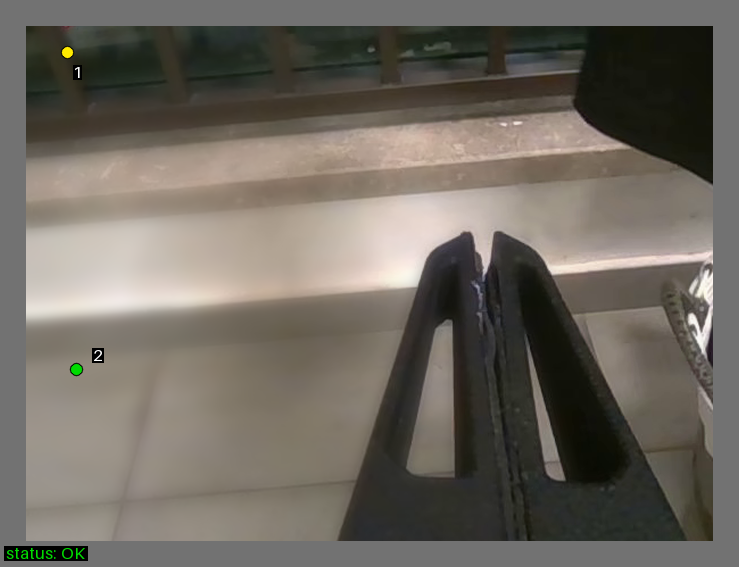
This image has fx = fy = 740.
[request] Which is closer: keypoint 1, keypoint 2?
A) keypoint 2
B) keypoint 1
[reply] B) keypoint 1
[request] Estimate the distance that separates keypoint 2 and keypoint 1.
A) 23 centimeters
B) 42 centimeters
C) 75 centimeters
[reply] B) 42 centimeters
